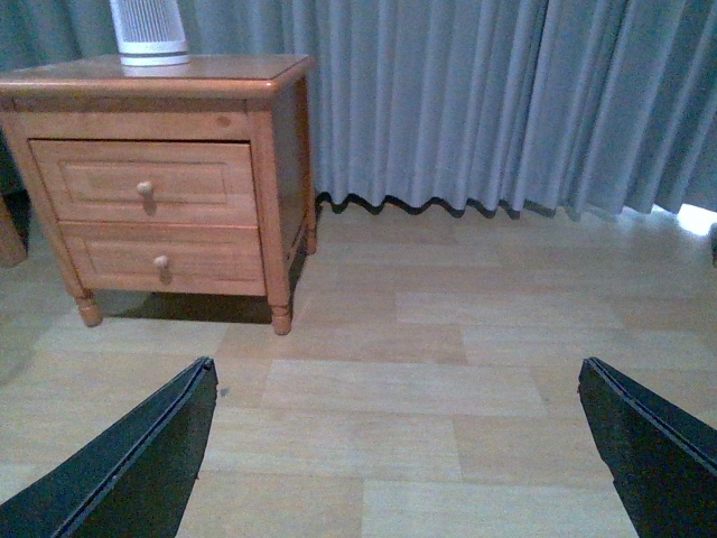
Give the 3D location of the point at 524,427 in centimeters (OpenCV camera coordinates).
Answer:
(27.6, 25.5, 73.8)

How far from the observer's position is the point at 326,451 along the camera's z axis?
0.697 metres

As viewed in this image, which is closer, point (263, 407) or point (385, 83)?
point (263, 407)

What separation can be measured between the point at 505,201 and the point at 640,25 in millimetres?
577

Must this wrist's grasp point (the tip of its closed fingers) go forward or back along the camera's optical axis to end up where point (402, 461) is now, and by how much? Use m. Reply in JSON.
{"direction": "forward", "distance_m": 0.582}

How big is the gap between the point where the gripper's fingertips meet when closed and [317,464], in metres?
0.639

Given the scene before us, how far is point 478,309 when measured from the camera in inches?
40.62

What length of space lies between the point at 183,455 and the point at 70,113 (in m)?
0.804

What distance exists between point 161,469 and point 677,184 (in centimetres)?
151.7

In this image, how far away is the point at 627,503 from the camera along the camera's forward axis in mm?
85

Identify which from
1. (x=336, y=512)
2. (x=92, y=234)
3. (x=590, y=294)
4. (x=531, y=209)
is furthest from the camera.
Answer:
(x=531, y=209)

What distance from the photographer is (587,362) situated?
0.100 m

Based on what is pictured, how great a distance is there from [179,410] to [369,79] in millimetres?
1226

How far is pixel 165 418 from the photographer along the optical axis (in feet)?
0.259

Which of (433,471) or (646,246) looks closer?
(433,471)

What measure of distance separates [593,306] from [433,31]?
768 millimetres

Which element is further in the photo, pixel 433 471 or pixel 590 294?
pixel 590 294

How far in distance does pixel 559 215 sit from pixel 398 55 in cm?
74.4

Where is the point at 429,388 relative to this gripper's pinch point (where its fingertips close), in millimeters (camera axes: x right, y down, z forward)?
(122, 187, 718)

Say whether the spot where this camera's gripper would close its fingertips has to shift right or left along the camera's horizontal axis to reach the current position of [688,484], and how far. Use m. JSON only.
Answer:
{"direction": "right", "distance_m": 0.046}

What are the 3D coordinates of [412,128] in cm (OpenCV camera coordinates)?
(15.2, -41.1, 125.4)

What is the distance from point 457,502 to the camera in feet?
2.048

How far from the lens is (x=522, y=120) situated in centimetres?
122.4

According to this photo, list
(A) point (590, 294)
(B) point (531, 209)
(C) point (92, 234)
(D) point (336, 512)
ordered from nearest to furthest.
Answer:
(D) point (336, 512)
(C) point (92, 234)
(A) point (590, 294)
(B) point (531, 209)

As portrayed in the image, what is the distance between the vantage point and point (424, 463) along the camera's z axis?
0.680 meters

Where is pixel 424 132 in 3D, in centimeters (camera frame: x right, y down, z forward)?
(18.1, -39.3, 123.6)

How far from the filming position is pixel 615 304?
1.045m
